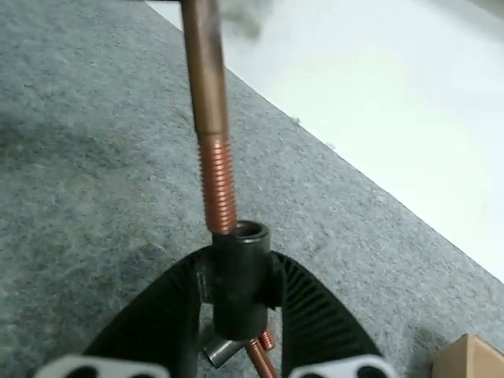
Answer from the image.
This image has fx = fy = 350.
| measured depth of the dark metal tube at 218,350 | 20 cm. |
